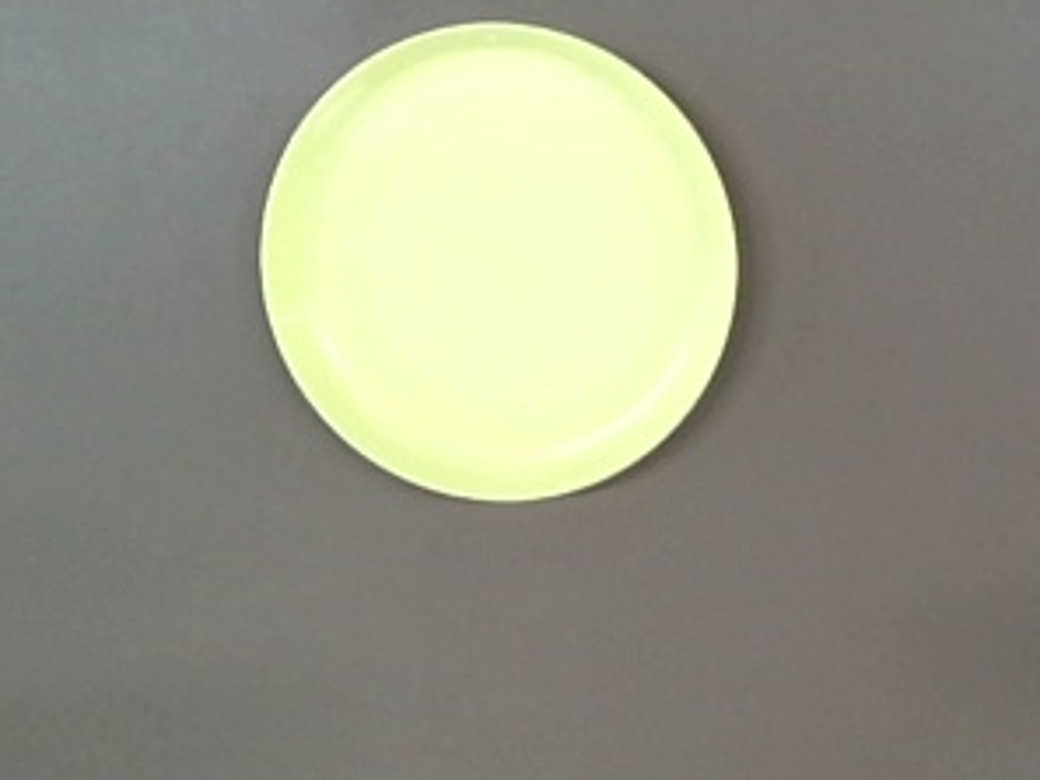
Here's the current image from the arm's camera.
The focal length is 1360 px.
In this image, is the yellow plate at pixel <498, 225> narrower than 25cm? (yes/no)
yes
